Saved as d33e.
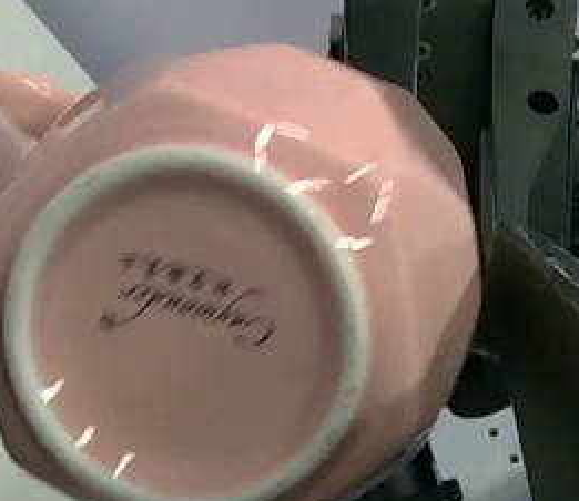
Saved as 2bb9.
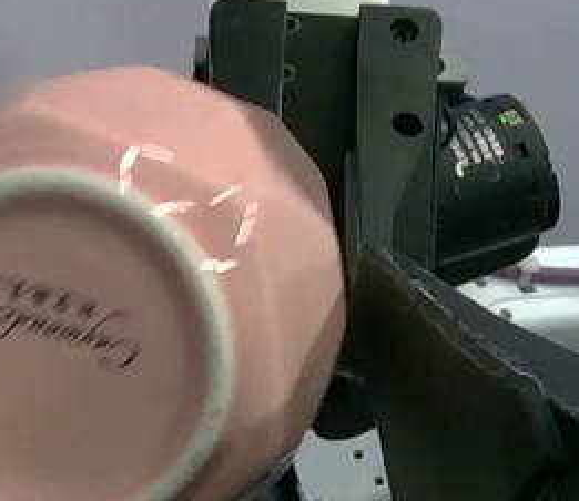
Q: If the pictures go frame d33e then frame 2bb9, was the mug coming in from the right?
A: Yes
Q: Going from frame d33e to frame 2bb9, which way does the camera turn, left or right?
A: Right
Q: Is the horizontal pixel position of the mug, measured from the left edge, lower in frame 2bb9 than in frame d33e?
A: Yes
